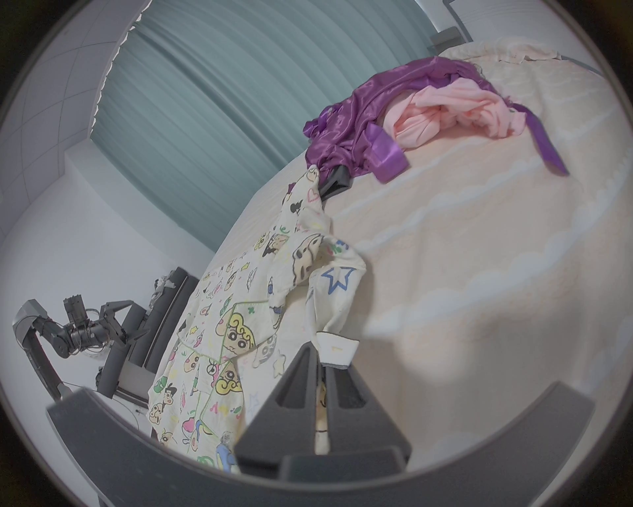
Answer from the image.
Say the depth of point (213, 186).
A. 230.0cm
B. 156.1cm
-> B
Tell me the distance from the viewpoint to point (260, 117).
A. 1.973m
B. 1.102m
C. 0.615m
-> B
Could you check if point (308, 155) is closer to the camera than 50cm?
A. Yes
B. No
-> A
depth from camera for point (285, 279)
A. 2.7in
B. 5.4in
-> B
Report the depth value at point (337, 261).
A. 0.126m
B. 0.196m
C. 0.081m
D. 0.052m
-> A
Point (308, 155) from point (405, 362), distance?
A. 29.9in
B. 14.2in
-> B
